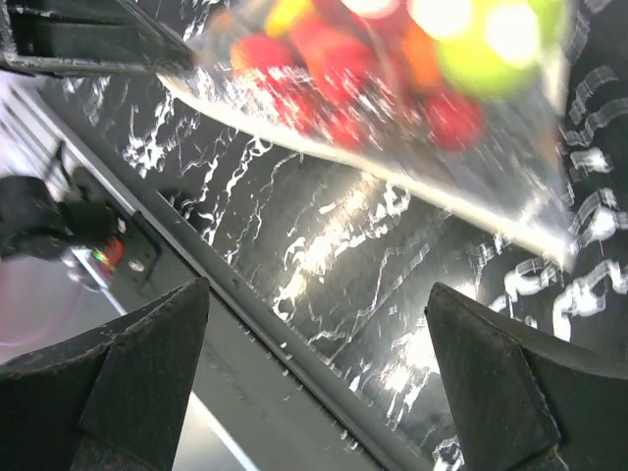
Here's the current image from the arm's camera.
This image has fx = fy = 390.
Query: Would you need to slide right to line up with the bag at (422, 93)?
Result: yes
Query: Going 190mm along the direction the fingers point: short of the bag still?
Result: no
